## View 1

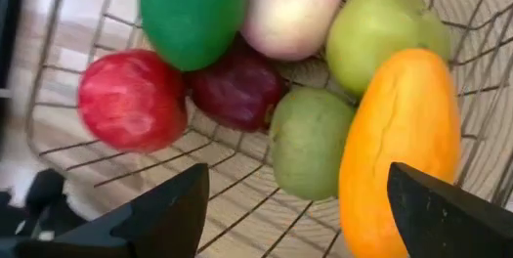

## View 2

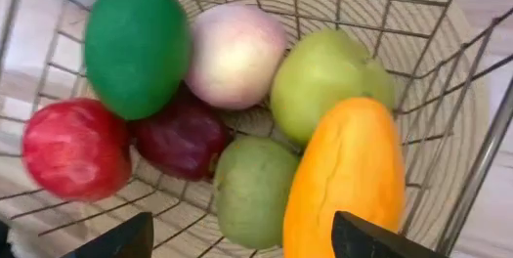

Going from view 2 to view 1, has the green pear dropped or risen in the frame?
risen
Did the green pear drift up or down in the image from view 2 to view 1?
up
